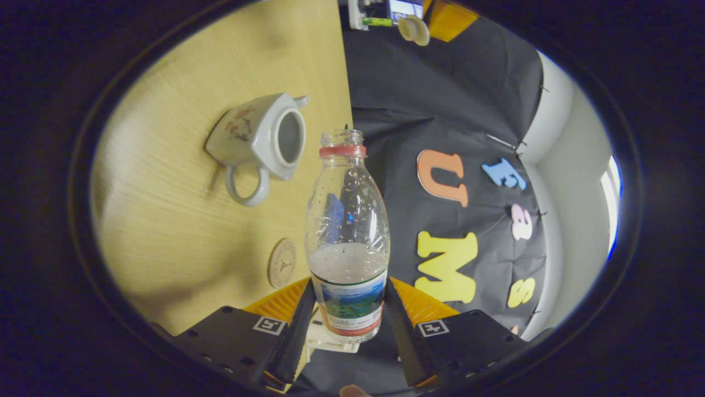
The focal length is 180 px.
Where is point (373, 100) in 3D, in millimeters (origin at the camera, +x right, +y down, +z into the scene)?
(117, -701, 902)

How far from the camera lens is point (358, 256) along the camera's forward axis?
10.0 centimetres

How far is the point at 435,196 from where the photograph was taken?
29.56 inches

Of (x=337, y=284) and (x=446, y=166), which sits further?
(x=446, y=166)

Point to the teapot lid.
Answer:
(412, 29)

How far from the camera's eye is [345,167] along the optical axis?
10.4cm

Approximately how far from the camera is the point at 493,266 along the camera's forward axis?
59.3cm

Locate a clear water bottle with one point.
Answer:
[347,237]

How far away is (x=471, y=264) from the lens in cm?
60.4

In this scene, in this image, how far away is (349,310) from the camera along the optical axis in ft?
0.341

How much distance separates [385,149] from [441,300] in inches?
32.44

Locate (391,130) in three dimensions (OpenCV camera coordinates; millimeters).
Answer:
(215, -460, 908)

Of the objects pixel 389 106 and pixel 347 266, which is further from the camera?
pixel 389 106

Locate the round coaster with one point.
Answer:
(282, 263)

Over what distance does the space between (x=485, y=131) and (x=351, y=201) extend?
1.467 meters

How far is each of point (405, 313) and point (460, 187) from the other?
88.8 cm

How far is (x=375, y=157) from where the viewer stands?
2.703ft

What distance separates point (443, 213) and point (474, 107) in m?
0.885

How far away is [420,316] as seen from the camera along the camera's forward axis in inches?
2.98

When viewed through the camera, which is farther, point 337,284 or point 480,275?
point 480,275
